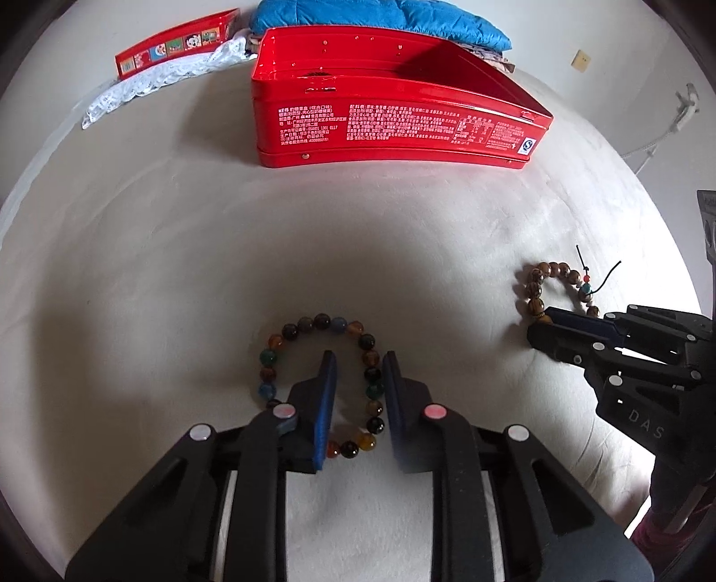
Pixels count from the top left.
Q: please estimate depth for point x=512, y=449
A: roughly 5.8 cm
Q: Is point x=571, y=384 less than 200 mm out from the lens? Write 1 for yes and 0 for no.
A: 1
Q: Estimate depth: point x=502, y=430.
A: roughly 11.6 cm
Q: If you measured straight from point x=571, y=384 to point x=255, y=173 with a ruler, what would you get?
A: roughly 25.2 cm
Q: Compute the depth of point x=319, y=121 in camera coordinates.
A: roughly 14.7 cm
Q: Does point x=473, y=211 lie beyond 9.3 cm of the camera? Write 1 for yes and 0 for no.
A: 1
